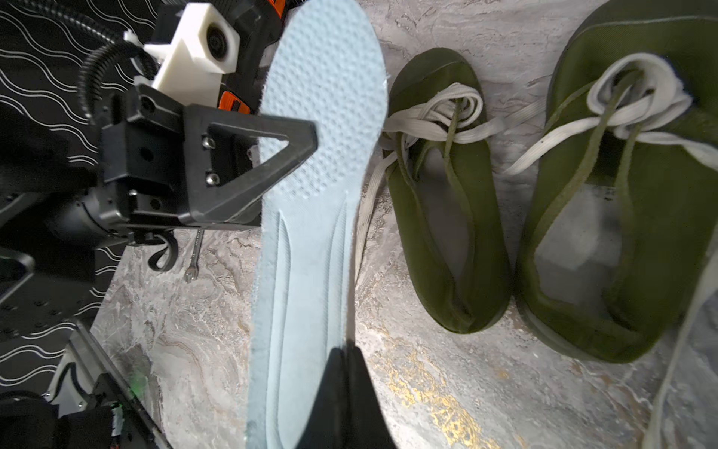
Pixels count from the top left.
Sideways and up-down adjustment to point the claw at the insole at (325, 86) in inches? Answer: Left: 0.5 inches; up: 3.4 inches
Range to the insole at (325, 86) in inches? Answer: 5.5 inches
